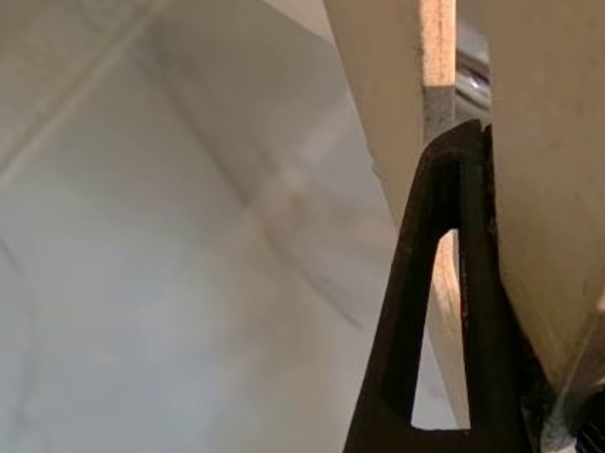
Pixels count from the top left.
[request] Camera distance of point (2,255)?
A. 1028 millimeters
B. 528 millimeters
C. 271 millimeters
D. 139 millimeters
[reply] B. 528 millimeters
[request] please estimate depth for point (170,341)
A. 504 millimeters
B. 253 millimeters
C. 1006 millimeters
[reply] A. 504 millimeters
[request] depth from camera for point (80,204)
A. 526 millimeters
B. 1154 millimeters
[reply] A. 526 millimeters
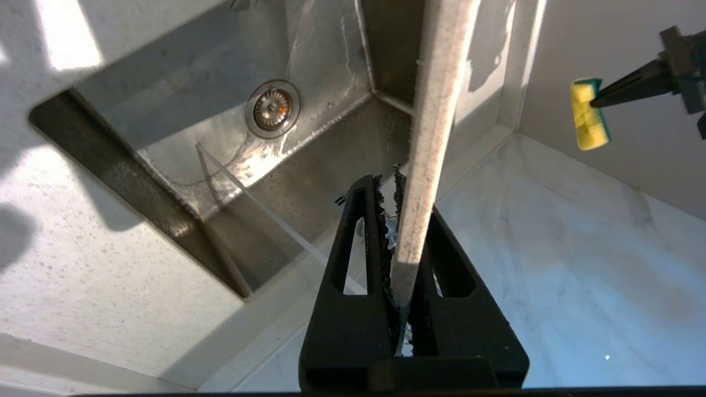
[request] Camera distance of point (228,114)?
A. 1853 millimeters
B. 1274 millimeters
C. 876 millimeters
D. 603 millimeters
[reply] D. 603 millimeters
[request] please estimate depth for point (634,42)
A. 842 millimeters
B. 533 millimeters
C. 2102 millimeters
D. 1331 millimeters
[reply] B. 533 millimeters
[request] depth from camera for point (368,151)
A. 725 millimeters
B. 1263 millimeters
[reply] A. 725 millimeters
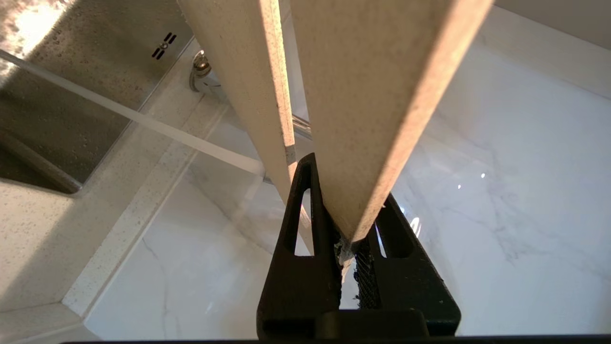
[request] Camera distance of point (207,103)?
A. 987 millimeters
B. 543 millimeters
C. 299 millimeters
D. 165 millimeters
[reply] B. 543 millimeters
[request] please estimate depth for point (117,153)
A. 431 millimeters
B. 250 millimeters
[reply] A. 431 millimeters
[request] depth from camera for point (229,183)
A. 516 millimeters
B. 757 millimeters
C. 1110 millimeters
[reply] A. 516 millimeters
